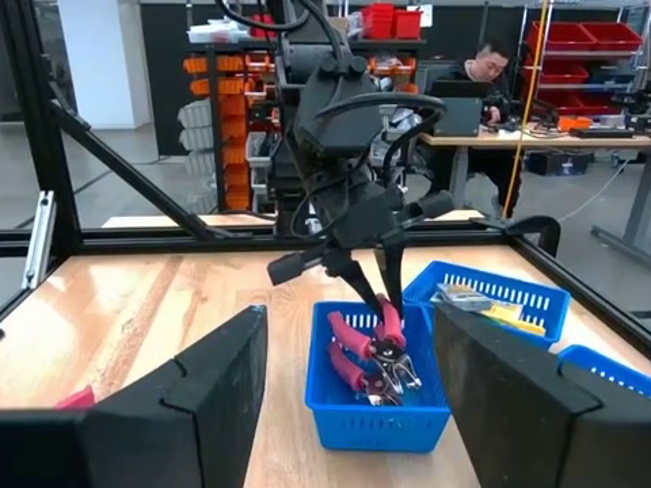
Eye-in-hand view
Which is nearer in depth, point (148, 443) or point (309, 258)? Point (148, 443).
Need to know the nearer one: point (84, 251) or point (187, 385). Point (187, 385).
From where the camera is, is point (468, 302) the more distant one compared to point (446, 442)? Yes.
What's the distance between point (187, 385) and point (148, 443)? 1.9 cm.
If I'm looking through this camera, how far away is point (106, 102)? 453.3 cm.
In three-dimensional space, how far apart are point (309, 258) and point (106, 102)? 496.6 cm.
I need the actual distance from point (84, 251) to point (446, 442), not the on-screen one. 64.0 cm.
